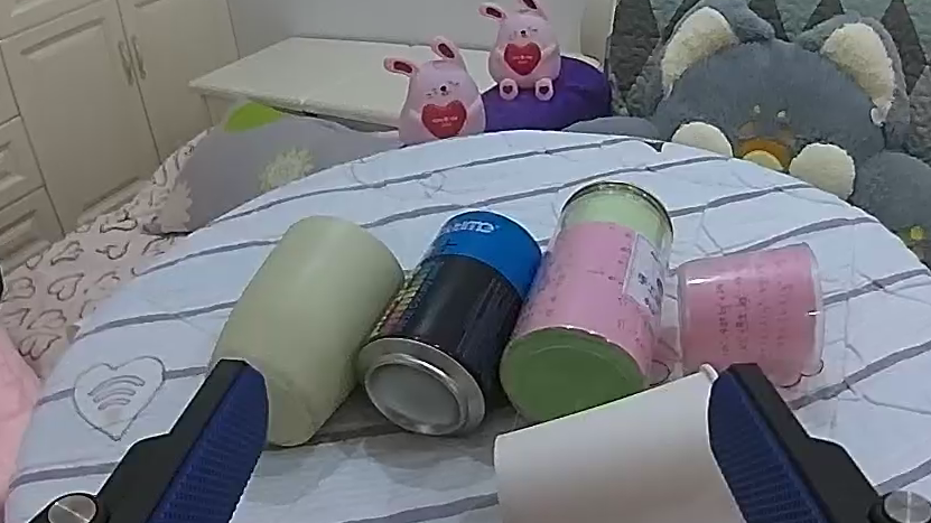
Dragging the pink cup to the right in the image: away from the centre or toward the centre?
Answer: away from the centre
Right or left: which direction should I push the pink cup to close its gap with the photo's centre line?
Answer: left
